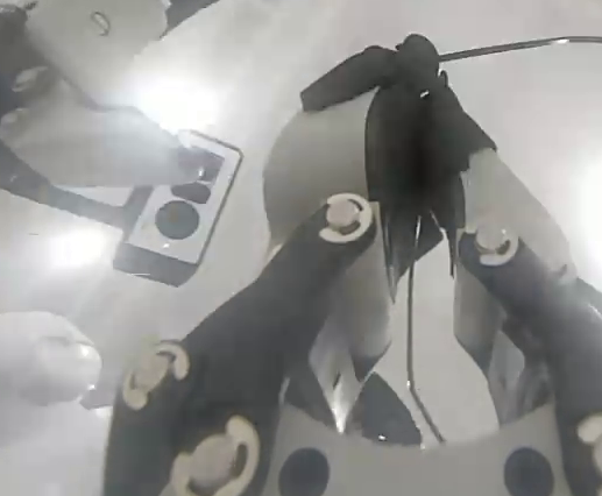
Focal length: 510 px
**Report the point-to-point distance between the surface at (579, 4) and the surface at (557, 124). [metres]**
About 1.01 m.

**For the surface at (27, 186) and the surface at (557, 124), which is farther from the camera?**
the surface at (557, 124)

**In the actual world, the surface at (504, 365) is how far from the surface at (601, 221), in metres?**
That's roughly 4.19 m.

